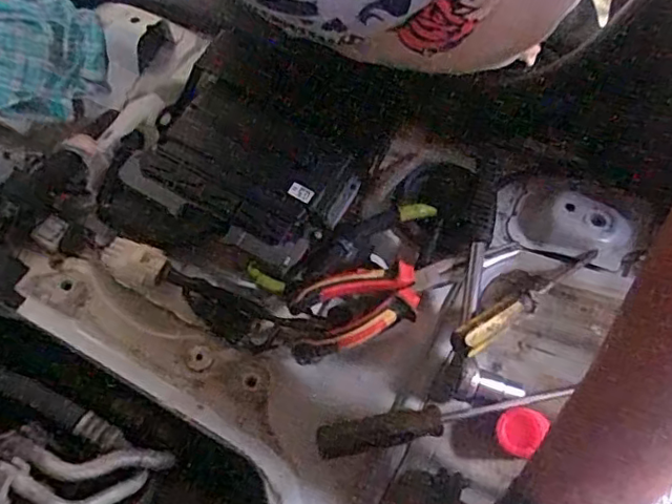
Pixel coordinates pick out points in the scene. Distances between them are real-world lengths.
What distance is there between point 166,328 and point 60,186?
0.17m

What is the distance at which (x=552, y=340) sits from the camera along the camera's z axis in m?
0.50

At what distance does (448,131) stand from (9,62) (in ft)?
1.31

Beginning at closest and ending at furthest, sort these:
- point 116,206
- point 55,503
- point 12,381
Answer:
1. point 55,503
2. point 12,381
3. point 116,206

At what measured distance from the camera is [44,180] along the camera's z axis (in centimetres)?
54.2

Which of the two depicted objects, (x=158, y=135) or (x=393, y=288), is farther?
(x=158, y=135)

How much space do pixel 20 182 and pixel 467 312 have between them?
39.2cm

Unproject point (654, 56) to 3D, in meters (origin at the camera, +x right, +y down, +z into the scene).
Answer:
(0.264, -0.162, 0.513)

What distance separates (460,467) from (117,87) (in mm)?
480

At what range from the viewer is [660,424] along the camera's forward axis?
0.978 feet

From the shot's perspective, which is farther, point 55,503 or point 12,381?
point 12,381

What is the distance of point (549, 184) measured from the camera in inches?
22.18

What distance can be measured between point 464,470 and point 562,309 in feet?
0.53

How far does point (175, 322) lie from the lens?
0.49 meters

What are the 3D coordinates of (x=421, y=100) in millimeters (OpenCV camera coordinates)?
(81, -144, 587)

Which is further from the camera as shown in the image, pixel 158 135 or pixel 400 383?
pixel 158 135

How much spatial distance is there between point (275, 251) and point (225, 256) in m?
0.05

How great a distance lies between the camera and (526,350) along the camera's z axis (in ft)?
1.65

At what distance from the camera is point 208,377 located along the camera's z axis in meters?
0.48

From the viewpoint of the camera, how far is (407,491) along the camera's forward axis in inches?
17.12

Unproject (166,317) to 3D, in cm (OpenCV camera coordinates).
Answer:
(-13.6, 5.2, 49.5)

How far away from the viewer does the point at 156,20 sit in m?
0.61

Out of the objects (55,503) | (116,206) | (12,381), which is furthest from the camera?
(116,206)
